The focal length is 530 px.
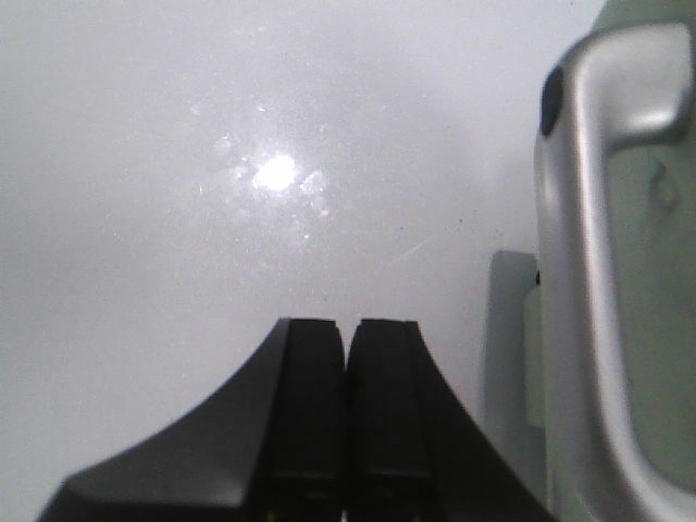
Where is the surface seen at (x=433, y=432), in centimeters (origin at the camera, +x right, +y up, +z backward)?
(1.3, -2.9, -8.0)

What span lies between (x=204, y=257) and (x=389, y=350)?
0.27 metres

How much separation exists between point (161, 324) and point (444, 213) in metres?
0.21

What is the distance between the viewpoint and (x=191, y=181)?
0.37 m

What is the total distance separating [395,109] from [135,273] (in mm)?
224

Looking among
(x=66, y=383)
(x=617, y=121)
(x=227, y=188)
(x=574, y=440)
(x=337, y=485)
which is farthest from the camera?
(x=227, y=188)

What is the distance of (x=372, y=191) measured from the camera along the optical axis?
1.269 feet

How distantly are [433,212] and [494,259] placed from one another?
5.5 centimetres

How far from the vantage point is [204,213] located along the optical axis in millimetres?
361

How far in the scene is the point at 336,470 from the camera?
0.239ft

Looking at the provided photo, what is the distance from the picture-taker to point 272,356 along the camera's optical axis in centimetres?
9.8

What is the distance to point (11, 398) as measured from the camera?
0.999 ft

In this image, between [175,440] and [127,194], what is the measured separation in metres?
0.32

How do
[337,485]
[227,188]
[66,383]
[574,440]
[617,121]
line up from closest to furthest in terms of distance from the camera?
[337,485] → [574,440] → [617,121] → [66,383] → [227,188]

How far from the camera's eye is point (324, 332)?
11.0 cm

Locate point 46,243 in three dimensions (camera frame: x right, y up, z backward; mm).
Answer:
(-190, -4, -338)

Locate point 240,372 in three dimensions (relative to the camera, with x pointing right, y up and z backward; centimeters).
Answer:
(-1.9, -2.3, -9.2)

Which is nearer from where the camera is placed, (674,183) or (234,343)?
(674,183)

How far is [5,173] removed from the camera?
0.35 m

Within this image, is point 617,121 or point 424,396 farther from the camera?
point 617,121

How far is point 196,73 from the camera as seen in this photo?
0.40 metres

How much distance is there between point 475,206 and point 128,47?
28.3 cm

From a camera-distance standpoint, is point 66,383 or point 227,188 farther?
point 227,188
